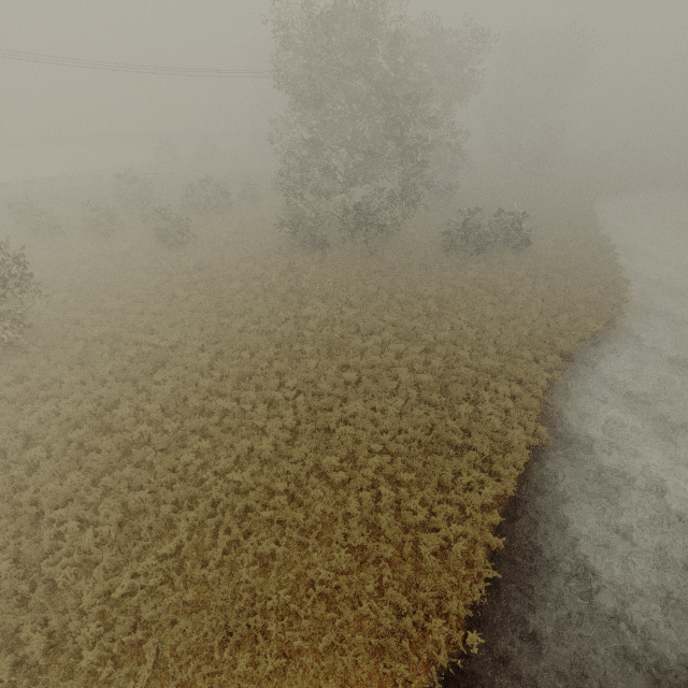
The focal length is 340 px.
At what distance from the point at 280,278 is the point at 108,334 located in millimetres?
10169

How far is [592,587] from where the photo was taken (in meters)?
10.0

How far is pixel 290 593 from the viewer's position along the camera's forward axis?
947 centimetres

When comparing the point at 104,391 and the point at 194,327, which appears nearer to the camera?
the point at 104,391

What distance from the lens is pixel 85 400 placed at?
46.3 ft

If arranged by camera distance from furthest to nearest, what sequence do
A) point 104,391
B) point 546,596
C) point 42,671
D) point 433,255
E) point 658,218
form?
point 658,218, point 433,255, point 104,391, point 546,596, point 42,671

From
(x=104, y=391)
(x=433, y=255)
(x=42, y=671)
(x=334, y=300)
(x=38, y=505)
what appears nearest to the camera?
(x=42, y=671)

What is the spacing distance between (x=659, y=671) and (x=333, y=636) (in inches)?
324

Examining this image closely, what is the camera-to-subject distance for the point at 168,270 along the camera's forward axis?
23.2 metres

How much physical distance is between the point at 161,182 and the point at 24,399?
112ft

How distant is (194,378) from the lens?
15242 millimetres

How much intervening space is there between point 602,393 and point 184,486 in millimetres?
18447

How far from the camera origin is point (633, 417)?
15.4 metres

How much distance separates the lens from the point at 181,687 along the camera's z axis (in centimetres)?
796

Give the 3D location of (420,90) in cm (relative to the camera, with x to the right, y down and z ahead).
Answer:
(487, -1605, 2181)

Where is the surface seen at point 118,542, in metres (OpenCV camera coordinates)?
(-6.74, 5.93, 10.29)

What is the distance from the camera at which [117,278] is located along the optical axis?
22062 millimetres

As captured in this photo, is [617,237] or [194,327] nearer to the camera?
[194,327]

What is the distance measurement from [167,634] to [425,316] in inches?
672

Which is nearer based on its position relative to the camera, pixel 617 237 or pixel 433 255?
pixel 433 255
